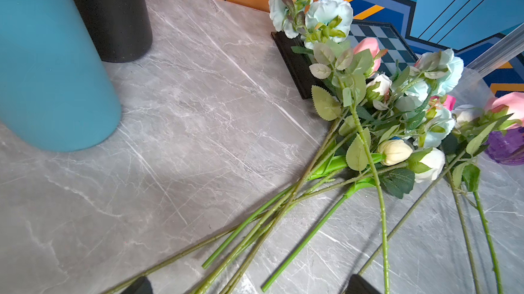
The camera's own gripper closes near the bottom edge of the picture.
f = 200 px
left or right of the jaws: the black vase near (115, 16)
left
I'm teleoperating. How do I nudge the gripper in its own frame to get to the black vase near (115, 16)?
left by 15.6 centimetres; up by 13.4 centimetres; forward by 22.2 centimetres
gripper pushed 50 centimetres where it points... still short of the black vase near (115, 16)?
no
